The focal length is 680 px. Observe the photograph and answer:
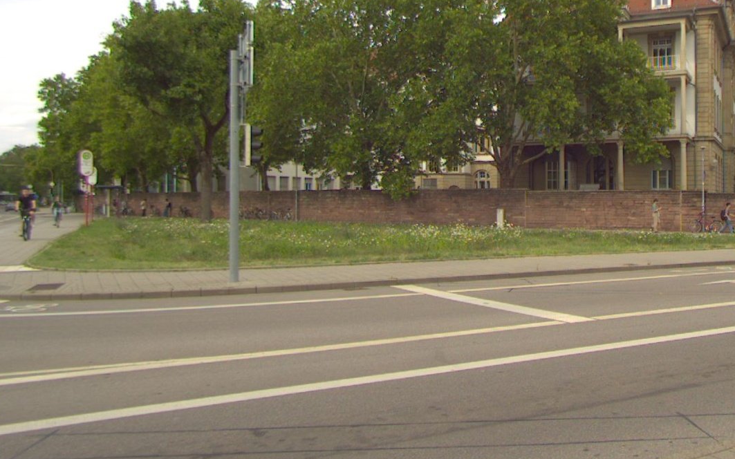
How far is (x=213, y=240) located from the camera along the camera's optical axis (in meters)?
21.1

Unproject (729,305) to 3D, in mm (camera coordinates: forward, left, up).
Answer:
(9894, -5588, -1154)

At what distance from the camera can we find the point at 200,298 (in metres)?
12.5

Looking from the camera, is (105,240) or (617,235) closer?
(105,240)

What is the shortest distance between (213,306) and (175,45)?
20942 millimetres

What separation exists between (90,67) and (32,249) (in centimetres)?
6030

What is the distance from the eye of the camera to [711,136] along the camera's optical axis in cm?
4791

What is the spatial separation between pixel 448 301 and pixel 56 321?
5679 millimetres

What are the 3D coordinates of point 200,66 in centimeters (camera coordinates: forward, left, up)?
(2986, 691, 661)

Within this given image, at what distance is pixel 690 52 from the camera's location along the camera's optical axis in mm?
46896

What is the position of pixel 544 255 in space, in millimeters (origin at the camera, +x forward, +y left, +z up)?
(19000, -5052, -721)

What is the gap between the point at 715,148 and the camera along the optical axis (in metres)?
51.9

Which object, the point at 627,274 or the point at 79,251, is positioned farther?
the point at 79,251

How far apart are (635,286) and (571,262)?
4.57 metres

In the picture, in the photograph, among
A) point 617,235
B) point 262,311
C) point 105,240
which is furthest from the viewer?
point 617,235

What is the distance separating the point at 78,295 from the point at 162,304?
2383 millimetres

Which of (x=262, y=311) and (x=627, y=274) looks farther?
(x=627, y=274)

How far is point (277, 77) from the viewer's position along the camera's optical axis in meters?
43.4

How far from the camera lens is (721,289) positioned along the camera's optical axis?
11835mm

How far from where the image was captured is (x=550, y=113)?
121 ft

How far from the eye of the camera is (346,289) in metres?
13.5

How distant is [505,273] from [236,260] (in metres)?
6.39

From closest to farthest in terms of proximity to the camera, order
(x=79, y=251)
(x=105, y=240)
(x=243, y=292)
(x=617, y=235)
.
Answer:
(x=243, y=292) → (x=79, y=251) → (x=105, y=240) → (x=617, y=235)
